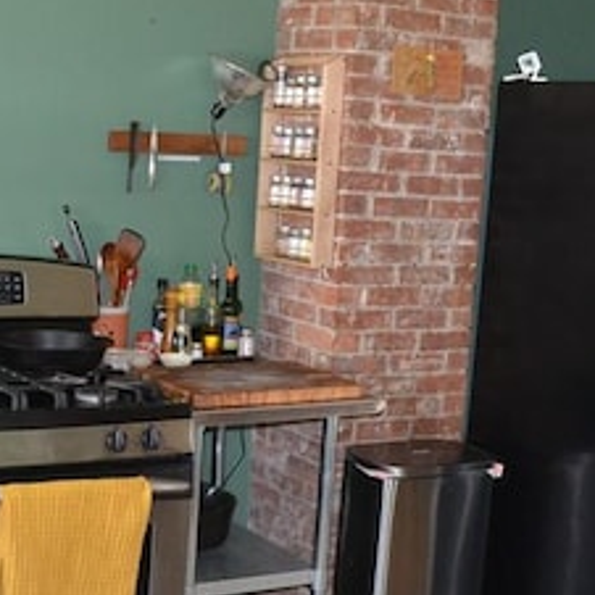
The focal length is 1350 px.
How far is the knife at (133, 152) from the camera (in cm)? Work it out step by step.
Opposite edges: (135, 121), (127, 192)
Actual size across the line of sight ≈ 20.7 cm
Size in pixels = sqrt((135 - 127)^2 + (192 - 121)^2) = 71 px
Distance = focal length * actual size / size in pixels = 1350 * 20.7 / 71 = 393.6 cm
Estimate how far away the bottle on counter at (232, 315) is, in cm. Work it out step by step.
Opposite edges: (231, 263), (234, 355)
Actual size across the line of sight ≈ 27.6 cm
Size in pixels = sqrt((234 - 231)^2 + (355 - 263)^2) = 92 px
Distance = focal length * actual size / size in pixels = 1350 * 27.6 / 92 = 405.0 cm
